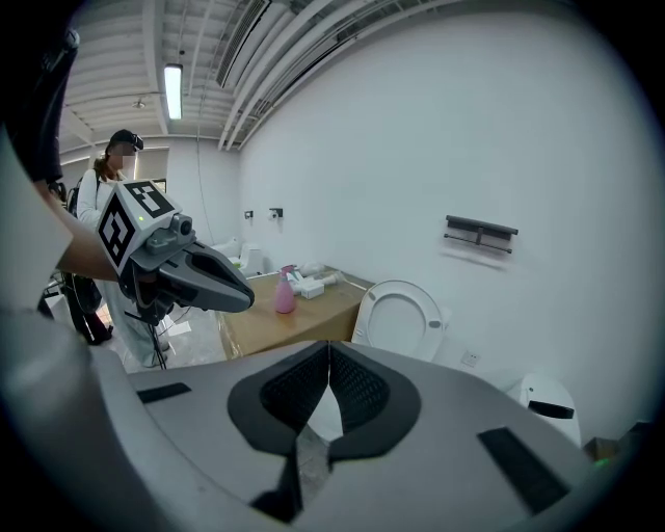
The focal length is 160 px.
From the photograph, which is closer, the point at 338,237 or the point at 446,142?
the point at 446,142

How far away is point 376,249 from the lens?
0.931m

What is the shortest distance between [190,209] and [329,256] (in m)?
3.317

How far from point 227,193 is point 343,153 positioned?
3151 millimetres

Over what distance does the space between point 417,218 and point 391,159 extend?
372mm

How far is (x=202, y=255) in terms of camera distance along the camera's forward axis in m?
0.169

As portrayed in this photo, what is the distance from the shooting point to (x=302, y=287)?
0.817 meters

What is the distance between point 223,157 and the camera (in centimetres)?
264.7

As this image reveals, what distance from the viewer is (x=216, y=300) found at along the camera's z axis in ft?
0.461

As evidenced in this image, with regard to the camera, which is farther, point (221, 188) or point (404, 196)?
point (221, 188)

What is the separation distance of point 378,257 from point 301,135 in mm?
1389

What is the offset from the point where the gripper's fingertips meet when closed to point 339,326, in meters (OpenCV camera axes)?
(0.049, 0.233, 0.582)

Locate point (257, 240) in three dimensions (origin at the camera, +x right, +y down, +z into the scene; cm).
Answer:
(-119.9, -39.4, 242.8)

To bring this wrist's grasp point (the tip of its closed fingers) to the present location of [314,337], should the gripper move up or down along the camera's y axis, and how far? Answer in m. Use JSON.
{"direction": "down", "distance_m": 0.237}

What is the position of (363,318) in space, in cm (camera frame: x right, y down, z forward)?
(15.5, 25.4, 70.5)

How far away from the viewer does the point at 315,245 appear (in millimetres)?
1356

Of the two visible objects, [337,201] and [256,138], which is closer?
[337,201]

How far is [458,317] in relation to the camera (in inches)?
24.78

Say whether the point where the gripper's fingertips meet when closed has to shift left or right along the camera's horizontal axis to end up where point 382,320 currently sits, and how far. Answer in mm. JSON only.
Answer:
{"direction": "right", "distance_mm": 245}

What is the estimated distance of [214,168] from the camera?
2601mm

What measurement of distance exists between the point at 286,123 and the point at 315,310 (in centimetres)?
206.0

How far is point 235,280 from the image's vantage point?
174 mm

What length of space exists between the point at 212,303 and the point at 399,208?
0.883 m

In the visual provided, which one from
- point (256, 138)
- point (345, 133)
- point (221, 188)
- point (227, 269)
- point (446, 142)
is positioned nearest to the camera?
point (227, 269)

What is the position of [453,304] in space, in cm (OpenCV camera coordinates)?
(61.0, 20.1, 64.5)

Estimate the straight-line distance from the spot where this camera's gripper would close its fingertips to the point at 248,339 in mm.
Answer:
498

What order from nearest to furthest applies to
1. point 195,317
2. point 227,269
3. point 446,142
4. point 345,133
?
point 227,269
point 446,142
point 345,133
point 195,317
